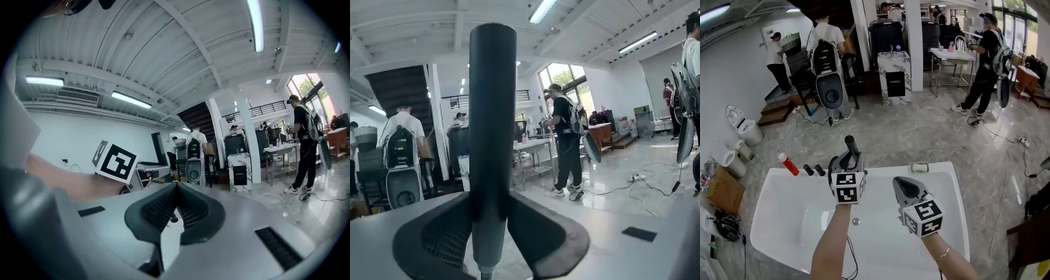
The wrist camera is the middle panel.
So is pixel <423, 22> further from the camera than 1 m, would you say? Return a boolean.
True
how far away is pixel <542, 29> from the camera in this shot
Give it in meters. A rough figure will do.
3.6 m.
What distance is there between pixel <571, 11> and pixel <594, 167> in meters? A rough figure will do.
4.8 m.
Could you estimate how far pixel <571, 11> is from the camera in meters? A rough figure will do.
2.9 m.
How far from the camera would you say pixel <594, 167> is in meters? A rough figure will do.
4.5 m.
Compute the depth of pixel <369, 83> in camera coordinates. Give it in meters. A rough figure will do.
2.4 m.
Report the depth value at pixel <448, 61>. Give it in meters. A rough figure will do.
3.3 m.
